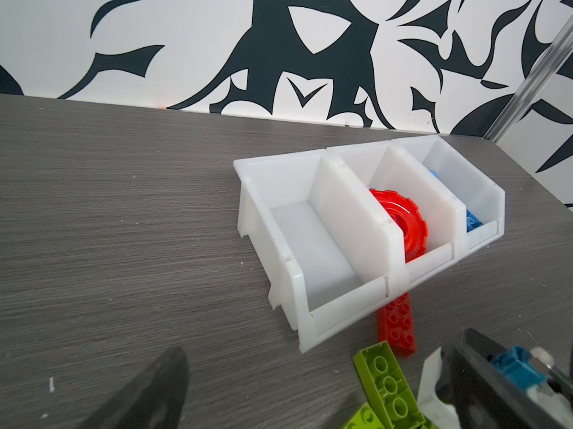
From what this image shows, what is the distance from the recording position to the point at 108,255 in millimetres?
289

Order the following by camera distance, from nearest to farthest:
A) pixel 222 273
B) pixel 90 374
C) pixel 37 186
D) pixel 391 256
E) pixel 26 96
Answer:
pixel 90 374 < pixel 391 256 < pixel 222 273 < pixel 37 186 < pixel 26 96

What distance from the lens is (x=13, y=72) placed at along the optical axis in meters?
0.44

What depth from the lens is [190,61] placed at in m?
0.47

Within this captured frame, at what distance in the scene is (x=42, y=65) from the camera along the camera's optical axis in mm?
441

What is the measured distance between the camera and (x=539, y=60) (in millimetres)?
601

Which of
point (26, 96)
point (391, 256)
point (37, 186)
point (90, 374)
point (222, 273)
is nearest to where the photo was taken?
point (90, 374)

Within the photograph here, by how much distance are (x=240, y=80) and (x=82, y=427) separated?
518mm

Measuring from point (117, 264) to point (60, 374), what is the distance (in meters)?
0.09

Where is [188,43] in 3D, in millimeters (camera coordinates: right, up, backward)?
(-156, 259, -454)

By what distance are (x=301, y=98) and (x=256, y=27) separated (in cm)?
14.4

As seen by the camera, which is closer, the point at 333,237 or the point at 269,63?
the point at 333,237

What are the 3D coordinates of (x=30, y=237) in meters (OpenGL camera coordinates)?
(-0.244, -0.020, -0.289)

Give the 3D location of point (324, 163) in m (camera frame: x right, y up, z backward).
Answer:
(0.049, 0.060, -0.335)

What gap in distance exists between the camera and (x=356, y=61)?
0.52 metres

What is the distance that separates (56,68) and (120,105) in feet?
0.31

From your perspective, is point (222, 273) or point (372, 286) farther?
point (222, 273)

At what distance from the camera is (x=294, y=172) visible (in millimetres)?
341

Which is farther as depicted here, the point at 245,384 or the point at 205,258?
the point at 205,258

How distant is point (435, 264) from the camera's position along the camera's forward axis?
1.005 ft

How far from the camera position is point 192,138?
44.2cm

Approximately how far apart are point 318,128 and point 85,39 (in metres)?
0.39

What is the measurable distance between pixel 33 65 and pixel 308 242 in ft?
1.56
